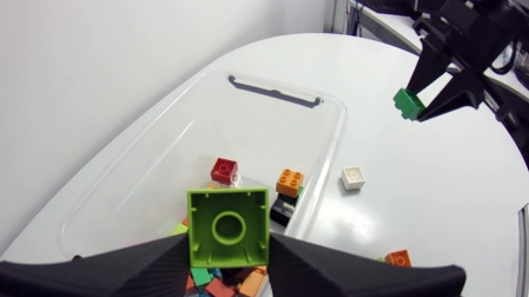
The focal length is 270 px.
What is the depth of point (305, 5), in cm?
104.6
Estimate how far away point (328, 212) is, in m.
0.384
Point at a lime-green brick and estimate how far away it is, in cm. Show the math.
Position in the image: (229, 225)
Edge pixels: (226, 189), (229, 267)
Apparent size = √((229 − 226)² + (267 − 189)²) = 78 px
Physical size ≈ 3.2 cm
Distance = focal length × physical size ÷ apparent size = 270 × 3.2 ÷ 78 = 11.1 cm
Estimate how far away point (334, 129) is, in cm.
25.0
